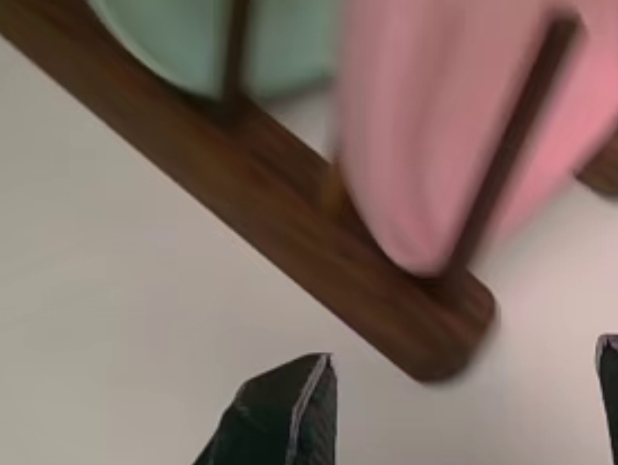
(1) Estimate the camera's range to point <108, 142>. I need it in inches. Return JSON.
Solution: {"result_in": 10.3}
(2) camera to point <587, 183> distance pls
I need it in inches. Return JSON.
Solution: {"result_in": 10.9}
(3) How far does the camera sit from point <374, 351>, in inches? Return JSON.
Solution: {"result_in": 8.9}
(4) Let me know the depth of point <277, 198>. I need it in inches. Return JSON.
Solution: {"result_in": 9.0}
